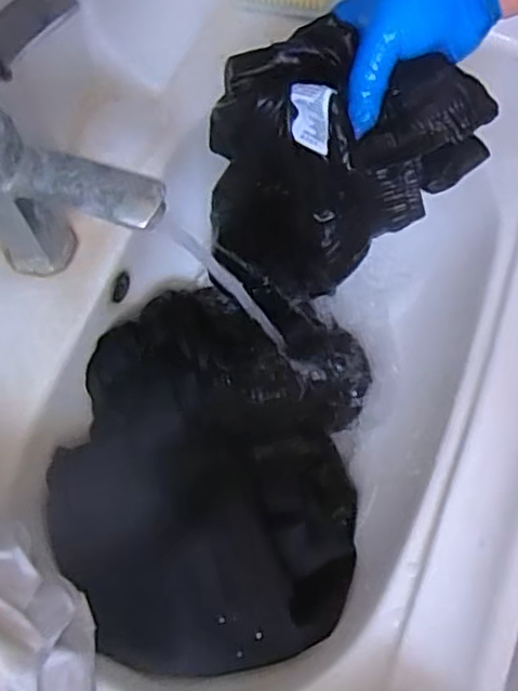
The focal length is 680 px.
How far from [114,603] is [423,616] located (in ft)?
0.702

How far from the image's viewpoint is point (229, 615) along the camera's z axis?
48.8 centimetres

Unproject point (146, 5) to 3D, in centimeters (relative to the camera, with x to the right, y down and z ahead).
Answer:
(-10.3, -31.1, 61.5)

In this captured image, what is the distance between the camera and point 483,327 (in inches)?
22.10

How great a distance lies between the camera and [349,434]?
2.006 feet

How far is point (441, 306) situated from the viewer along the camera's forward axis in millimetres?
634

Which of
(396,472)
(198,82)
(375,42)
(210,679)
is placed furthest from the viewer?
(198,82)

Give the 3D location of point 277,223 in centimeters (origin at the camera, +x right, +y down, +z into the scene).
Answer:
(1.4, -9.5, 52.3)

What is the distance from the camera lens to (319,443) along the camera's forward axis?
1.948 ft

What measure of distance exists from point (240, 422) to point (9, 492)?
0.642ft

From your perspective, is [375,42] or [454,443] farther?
[454,443]

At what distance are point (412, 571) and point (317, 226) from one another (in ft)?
0.852

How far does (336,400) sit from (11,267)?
298 mm

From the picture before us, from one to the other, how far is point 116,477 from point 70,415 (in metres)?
0.062

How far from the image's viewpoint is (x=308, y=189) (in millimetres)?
494

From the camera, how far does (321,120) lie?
42.9cm

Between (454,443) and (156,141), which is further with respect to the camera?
(156,141)

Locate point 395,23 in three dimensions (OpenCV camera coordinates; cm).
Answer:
(8.4, -20.0, 41.4)

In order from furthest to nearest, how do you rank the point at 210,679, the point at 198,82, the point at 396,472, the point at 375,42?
the point at 198,82
the point at 396,472
the point at 210,679
the point at 375,42

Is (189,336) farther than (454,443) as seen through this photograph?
Yes

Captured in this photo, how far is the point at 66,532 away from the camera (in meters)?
0.507

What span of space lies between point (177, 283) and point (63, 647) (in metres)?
0.322

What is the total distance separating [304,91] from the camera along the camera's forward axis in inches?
16.92
